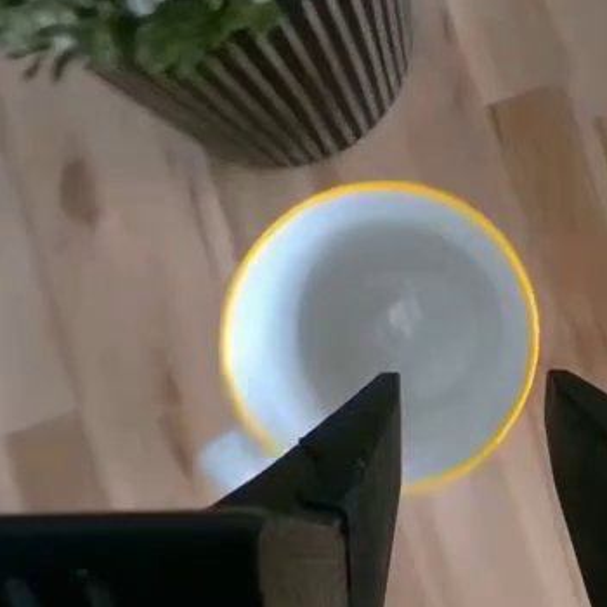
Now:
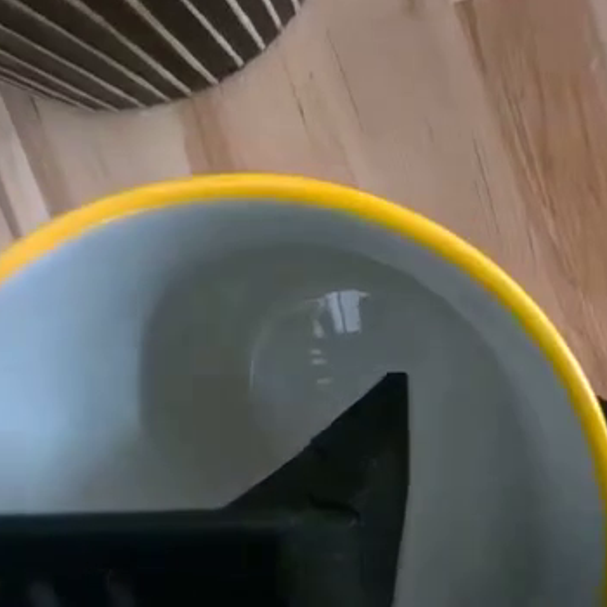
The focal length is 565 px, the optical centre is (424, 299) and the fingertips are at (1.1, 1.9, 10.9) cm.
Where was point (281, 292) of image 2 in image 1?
[383, 273]
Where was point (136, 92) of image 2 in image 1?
[289, 159]
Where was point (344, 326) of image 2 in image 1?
[410, 303]
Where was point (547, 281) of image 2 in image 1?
[542, 278]
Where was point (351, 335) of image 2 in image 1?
[414, 309]
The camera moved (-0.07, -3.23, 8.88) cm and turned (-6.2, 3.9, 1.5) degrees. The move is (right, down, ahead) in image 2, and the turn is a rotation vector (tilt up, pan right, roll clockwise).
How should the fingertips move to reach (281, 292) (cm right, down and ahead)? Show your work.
Same point in image 1: (383, 273)
Lens distortion: small
With the camera's turn undone = (383, 273) rotated by (6.2, -3.9, -1.5) degrees = (342, 212)
Shift in y = 212 − 292 = -80 px
Pixels from centre = 212 − 299 = -87 px
Depth = (focal length × move down − pixels from centre × move ahead) / shift = (565 × (-3.23) − (-87) × 8.88) / (-80) = (-1824.95 − (-772.56)) / (-80) = -1052.39 / (-80) = 13.2 cm
Right of the camera = (x − centre x) × depth / focal length = (281 − 424) × 13.2 / 565 = -3.3 cm
Down from the camera = (y − centre y) × depth / focal length = (292 − 299) × 13.2 / 565 = -0.2 cm
Offset = (right, down, depth) − fingertips = (-3.3, -0.2, 13.2) − (1.1, 1.9, 10.9) = (-4.4, -2.1, 2.3) cm
Between the fingers? no
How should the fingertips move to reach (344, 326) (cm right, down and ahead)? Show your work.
Same point in image 1: (410, 303)
Lens distortion: small
With the camera's turn undone = (410, 303) rotated by (6.2, -3.9, -1.5) degrees = (370, 242)
Shift in y = 242 − 326 = -84 px
Pixels from centre = 242 − 299 = -57 px
Depth = (focal length × move down − pixels from centre × move ahead) / shift = (565 × (-3.23) − (-57) × 8.88) / (-84) = (-1824.95 − (-506.16)) / (-84) = -1318.79 / (-84) = 15.7 cm
Right of the camera = (x − centre x) × depth / focal length = (344 − 424) × 15.7 / 565 = -2.2 cm
Down from the camera = (y − centre y) × depth / focal length = (326 − 299) × 15.7 / 565 = 0.8 cm
Offset = (right, down, depth) − fingertips = (-2.2, 0.8, 15.7) − (1.1, 1.9, 10.9) = (-3.3, -1.1, 4.8) cm
Between the fingers? no
